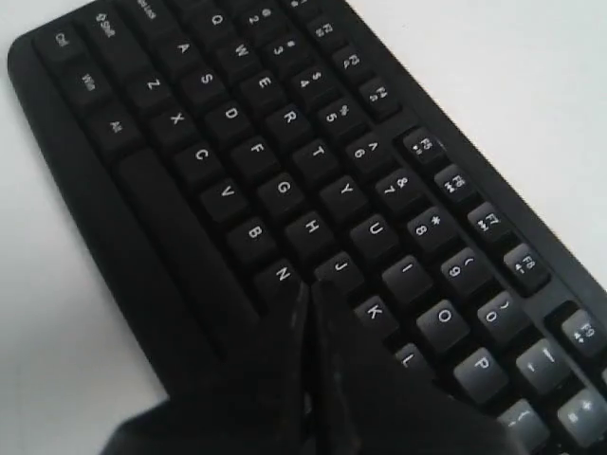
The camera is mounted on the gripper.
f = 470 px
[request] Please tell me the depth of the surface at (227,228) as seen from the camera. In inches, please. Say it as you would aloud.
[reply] seven inches
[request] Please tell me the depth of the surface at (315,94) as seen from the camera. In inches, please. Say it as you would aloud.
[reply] seven inches
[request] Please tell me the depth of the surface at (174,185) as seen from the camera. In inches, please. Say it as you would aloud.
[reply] seven inches
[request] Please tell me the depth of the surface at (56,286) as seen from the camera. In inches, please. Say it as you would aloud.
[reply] seven inches
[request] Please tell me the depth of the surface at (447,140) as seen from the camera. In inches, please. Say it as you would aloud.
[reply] seven inches
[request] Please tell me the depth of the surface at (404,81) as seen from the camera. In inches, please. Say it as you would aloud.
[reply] eight inches
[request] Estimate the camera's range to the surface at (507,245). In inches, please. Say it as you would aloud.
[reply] seven inches
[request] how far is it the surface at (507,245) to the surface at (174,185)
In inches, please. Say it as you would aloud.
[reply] five inches
